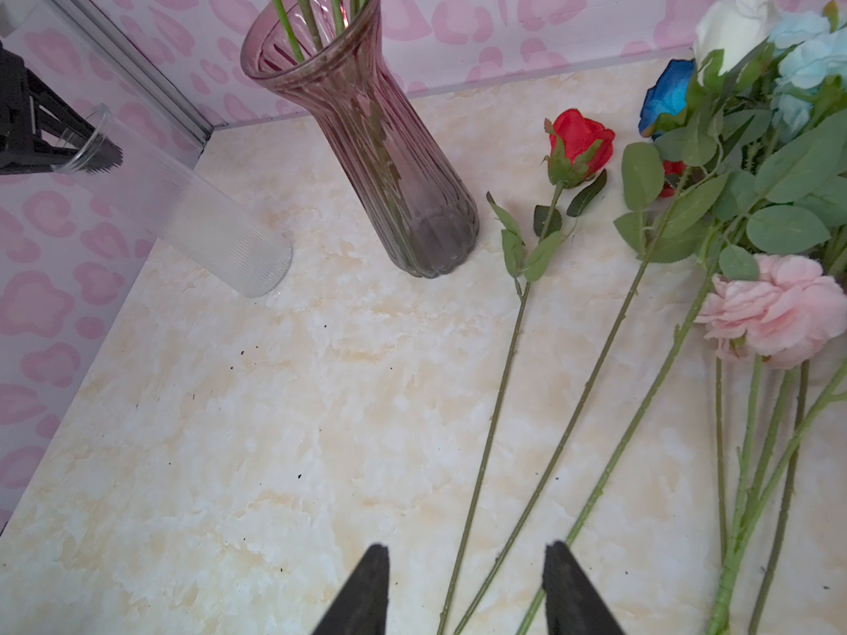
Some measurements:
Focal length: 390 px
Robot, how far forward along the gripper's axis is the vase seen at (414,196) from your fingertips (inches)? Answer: About 10.6 in.
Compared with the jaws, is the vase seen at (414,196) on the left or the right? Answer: Looks like left.
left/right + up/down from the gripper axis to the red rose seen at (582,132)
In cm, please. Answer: You'd move 11.3 cm right and 9.2 cm up.
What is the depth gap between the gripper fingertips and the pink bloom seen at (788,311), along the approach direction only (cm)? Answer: 15.2 cm forward.
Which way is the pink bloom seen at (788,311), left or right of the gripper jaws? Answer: Looks like right.
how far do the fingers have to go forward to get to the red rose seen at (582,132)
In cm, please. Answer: Estimated 32.9 cm.
